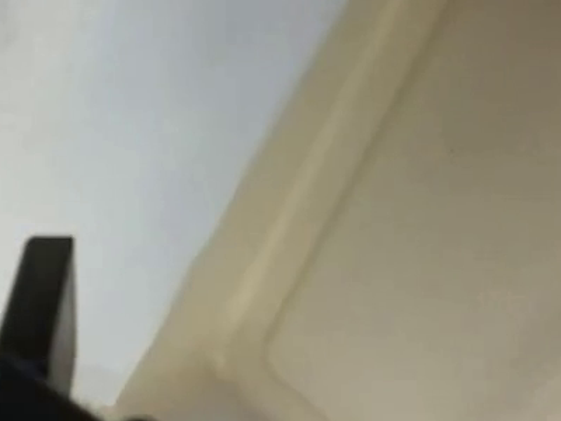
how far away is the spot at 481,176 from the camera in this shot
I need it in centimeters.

The distance between the lens and the spot at 481,176 is 28 centimetres.

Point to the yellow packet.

I can't find the yellow packet in this picture.

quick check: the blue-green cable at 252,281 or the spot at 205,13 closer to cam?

I can't spot any blue-green cable.

